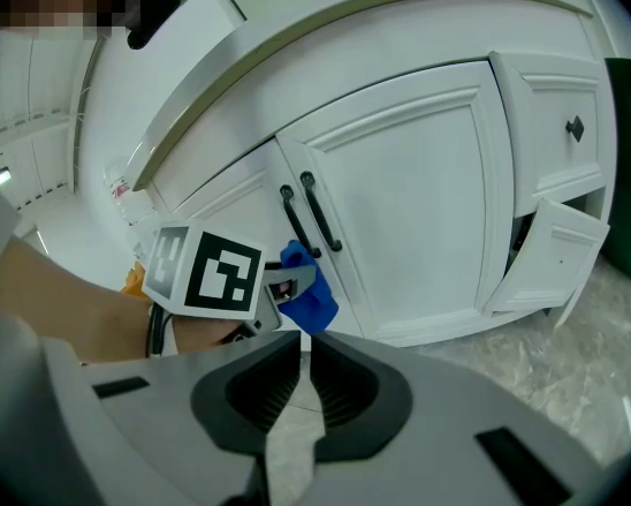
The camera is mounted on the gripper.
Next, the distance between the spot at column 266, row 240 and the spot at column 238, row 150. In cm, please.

About 15.3 cm

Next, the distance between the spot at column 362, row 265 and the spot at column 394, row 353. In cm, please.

About 21.3 cm

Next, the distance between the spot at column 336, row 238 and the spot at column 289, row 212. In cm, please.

About 8.1 cm

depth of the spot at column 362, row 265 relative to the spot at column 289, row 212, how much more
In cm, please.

About 4.9 cm

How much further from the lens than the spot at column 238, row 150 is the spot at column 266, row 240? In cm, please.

About 8.1 cm

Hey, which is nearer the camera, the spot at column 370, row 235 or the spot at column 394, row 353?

The spot at column 394, row 353

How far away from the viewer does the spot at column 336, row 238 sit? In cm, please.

About 26.1 cm

